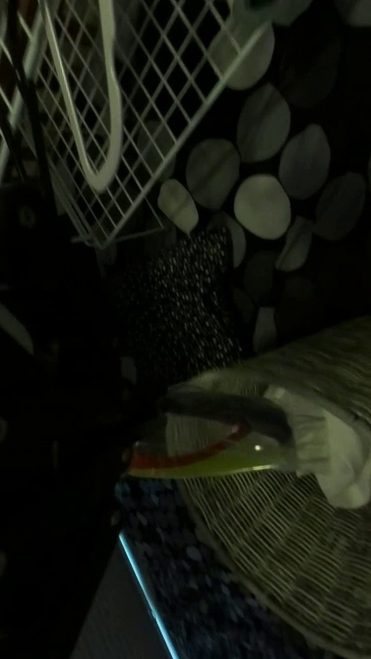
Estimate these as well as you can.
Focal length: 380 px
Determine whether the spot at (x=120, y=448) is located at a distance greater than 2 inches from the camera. yes
